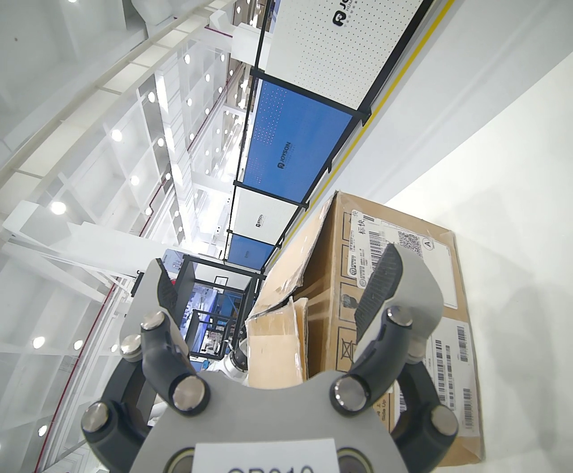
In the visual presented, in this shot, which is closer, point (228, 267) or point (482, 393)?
point (482, 393)

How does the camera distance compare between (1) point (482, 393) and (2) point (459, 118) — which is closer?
(1) point (482, 393)

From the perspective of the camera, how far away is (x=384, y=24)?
140.8cm

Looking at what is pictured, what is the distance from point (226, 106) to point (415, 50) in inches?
261.08

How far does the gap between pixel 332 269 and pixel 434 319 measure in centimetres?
11.2

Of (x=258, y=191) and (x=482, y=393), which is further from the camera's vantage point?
(x=258, y=191)

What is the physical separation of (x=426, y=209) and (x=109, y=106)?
5.146 metres

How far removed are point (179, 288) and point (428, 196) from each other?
98.1cm

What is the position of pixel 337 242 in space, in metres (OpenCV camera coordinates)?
(0.059, -0.001, 0.199)

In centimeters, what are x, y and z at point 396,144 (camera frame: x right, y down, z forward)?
(87.9, -70.7, 145.4)

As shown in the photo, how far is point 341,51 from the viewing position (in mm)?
1613

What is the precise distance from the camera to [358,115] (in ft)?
6.629

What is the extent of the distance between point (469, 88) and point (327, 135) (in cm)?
145.3

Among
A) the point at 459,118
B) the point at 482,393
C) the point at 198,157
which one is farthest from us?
the point at 198,157

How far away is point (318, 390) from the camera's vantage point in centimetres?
6.4

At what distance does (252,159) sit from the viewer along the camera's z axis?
104.82 inches

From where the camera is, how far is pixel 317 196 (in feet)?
9.839

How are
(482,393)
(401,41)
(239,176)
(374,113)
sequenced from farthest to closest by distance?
(239,176)
(374,113)
(401,41)
(482,393)

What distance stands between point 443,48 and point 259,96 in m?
1.502

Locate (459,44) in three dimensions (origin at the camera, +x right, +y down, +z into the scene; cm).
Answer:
(104.4, -112.1, 100.9)

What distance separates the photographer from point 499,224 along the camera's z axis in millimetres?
200

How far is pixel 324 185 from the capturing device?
9.351 feet

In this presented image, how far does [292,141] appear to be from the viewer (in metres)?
2.387
